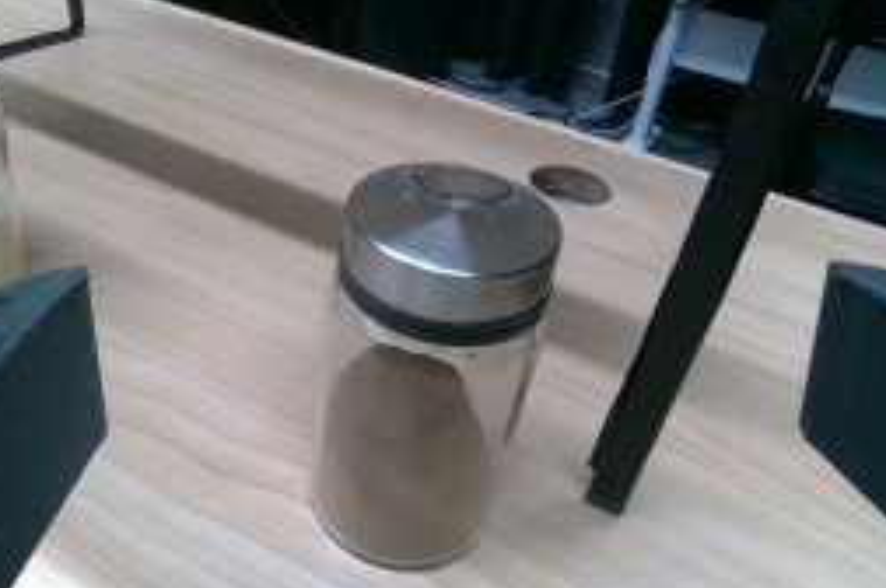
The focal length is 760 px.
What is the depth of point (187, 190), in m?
0.392
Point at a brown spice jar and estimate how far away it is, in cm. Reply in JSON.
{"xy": [443, 358], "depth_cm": 18.4}
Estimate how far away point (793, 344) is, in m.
0.336
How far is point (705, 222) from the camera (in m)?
0.195
